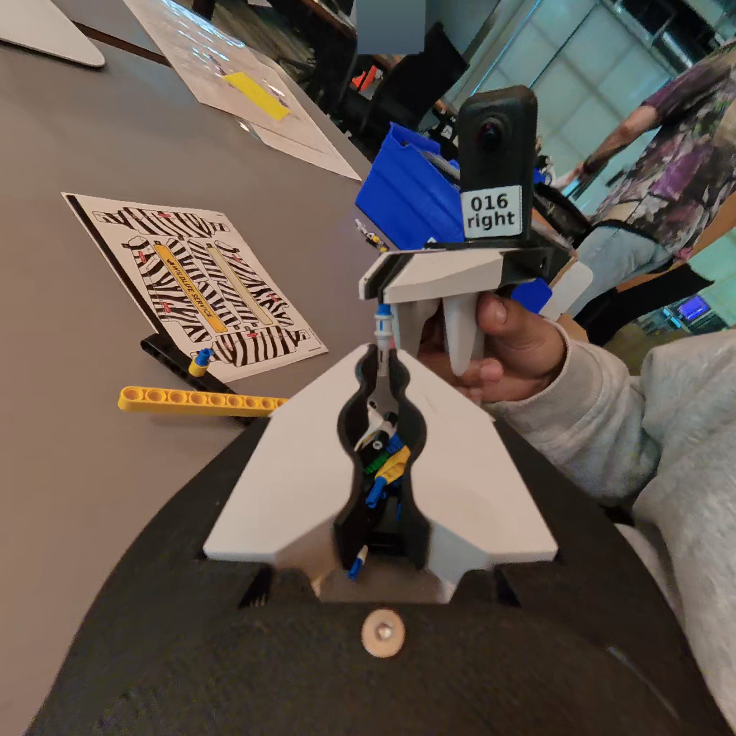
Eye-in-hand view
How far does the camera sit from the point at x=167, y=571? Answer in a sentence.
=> The point at x=167, y=571 sits about 0.062 metres away.
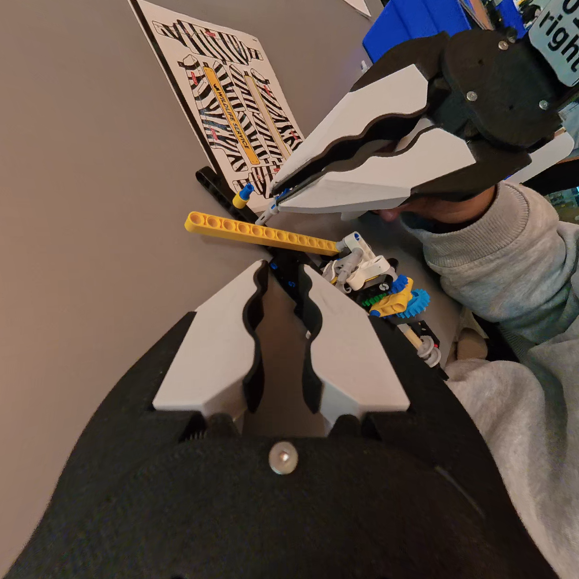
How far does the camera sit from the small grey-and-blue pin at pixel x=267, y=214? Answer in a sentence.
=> The small grey-and-blue pin at pixel x=267, y=214 sits about 0.139 metres away.
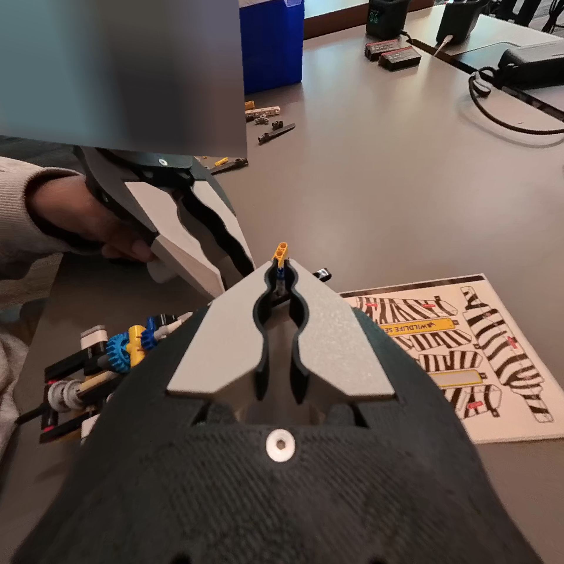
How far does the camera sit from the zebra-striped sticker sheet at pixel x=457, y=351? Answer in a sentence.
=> The zebra-striped sticker sheet at pixel x=457, y=351 sits about 0.159 metres away.
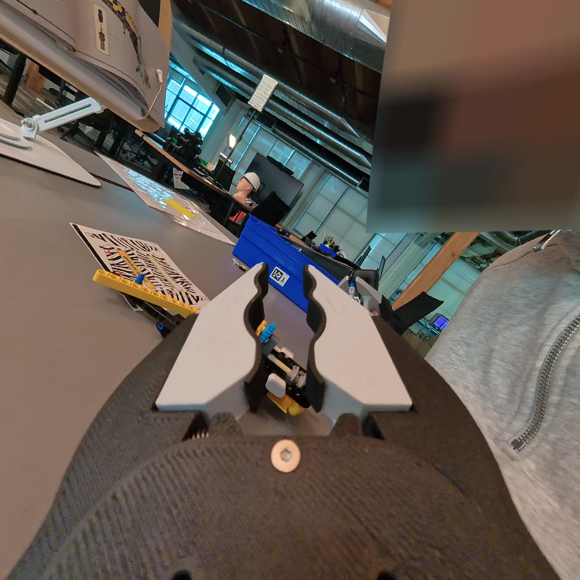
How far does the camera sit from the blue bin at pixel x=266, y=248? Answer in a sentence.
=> The blue bin at pixel x=266, y=248 sits about 0.562 metres away.
